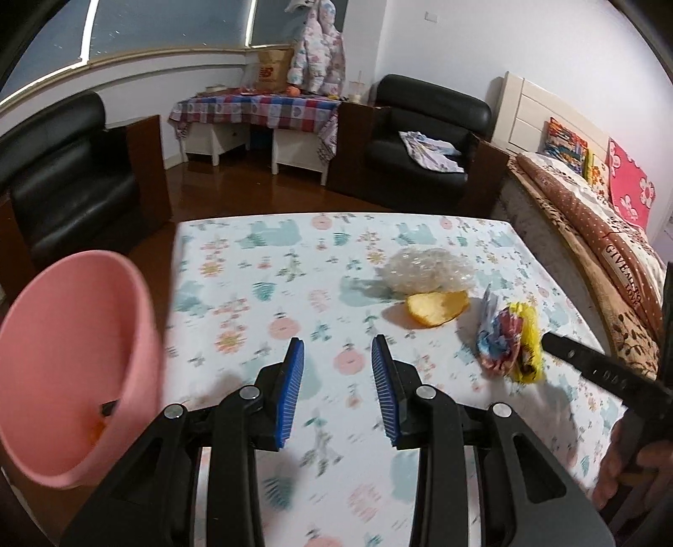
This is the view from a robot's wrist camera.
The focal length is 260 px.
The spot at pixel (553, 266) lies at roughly five hundred fifty-six millimetres from the camera.
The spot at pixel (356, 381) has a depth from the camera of one hundred seventy-six millimetres.
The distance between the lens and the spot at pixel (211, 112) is one thousand three hundred twenty-four millimetres.
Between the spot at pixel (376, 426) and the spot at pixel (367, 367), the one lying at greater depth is the spot at pixel (367, 367).
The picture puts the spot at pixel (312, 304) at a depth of two hundred twenty-two millimetres.
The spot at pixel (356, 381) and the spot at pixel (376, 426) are thirty-seven millimetres apart.
